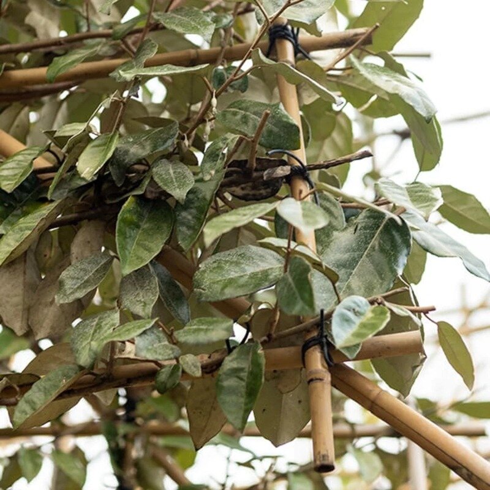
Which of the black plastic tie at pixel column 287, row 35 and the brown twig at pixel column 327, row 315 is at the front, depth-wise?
the brown twig
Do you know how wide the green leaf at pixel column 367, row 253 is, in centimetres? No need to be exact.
7 centimetres
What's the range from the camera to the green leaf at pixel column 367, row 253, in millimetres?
1106 millimetres
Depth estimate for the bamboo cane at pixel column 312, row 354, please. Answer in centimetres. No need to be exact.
108 centimetres
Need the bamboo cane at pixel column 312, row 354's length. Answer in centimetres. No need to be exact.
39 centimetres
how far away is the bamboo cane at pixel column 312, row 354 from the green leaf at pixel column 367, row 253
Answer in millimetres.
105 millimetres
